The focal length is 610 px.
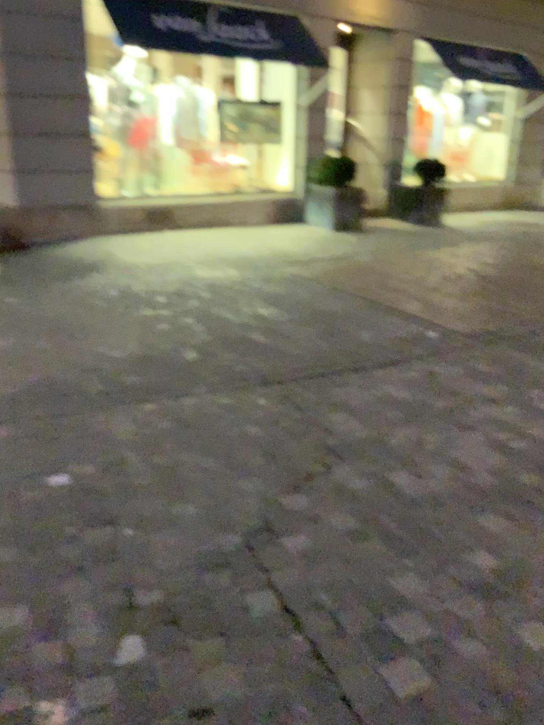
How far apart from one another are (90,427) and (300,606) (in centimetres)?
144

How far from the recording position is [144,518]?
216 cm

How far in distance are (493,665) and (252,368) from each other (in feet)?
7.40

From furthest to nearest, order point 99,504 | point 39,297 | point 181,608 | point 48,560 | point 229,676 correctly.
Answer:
point 39,297, point 99,504, point 48,560, point 181,608, point 229,676

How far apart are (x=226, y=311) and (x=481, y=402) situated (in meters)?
2.10

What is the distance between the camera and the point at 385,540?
208 cm

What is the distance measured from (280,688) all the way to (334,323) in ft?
10.5

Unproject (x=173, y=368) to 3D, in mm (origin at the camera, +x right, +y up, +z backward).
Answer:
(-568, -79, -3553)

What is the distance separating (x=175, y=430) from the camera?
9.25 ft

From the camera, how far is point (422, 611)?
177cm

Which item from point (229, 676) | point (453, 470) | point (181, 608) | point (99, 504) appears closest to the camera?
point (229, 676)

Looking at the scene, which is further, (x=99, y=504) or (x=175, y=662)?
(x=99, y=504)

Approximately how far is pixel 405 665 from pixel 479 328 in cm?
331

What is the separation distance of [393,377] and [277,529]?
5.46 ft

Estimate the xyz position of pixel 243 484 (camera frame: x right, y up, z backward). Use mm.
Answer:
(-106, -508, -2400)

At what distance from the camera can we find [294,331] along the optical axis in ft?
14.1

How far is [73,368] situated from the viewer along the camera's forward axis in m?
3.49

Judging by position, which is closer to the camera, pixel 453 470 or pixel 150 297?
pixel 453 470

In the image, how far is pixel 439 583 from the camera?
1.88 meters

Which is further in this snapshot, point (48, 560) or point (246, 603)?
point (48, 560)

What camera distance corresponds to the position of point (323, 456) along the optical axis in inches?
104

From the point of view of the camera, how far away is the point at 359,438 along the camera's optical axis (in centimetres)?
281

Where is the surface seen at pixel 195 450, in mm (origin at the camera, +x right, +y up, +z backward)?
(-326, -414, -2648)
